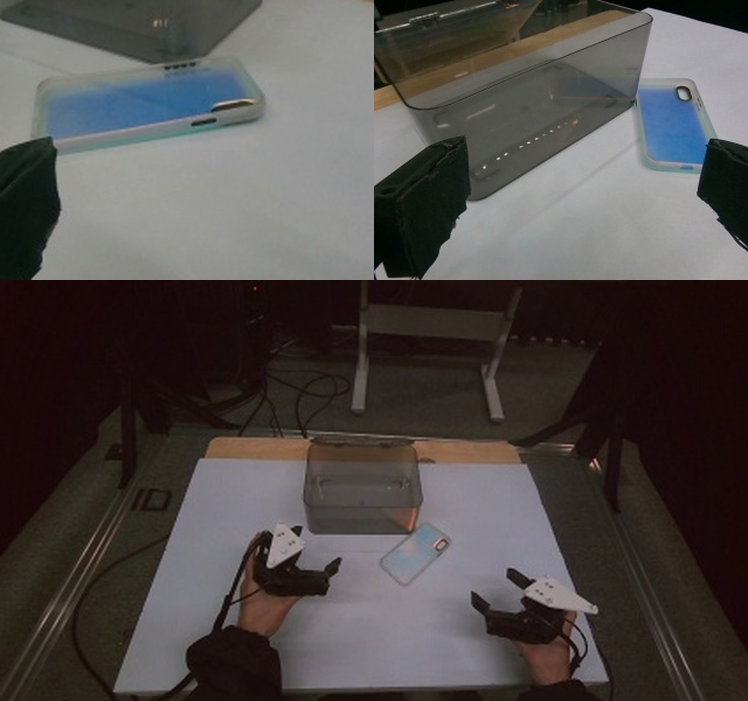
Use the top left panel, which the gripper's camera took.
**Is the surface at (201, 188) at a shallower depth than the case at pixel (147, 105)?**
yes

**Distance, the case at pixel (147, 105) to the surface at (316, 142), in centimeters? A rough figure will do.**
11

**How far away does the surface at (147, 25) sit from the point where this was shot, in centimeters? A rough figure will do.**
28

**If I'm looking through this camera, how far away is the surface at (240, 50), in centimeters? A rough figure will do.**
32

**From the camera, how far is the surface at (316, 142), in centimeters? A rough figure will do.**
23

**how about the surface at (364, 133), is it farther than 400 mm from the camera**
no

